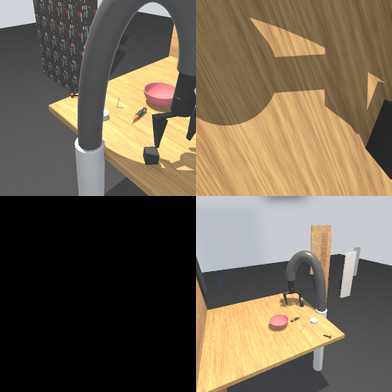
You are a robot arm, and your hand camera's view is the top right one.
Along the viewing direction, how far away is the spot at pixel x=353, y=178?
Close to 164mm.
What is the depth value of the spot at pixel x=331, y=127?
I'd estimate 153mm.
How far is it from the spot at pixel x=230, y=48 over to the spot at pixel x=331, y=127?
My estimate is 78mm.
Give the depth of the spot at pixel x=256, y=46 relative to the camera.
Its depth is about 135mm.
How far is the spot at pixel x=239, y=9 from where the picture was taken?
The camera is 129mm from the spot at pixel x=239, y=9.
depth from camera for the spot at pixel x=258, y=21
The depth is 132mm.
the spot at pixel x=314, y=145 or the spot at pixel x=230, y=48 nearer to camera
The spot at pixel x=230, y=48 is nearer the lens.
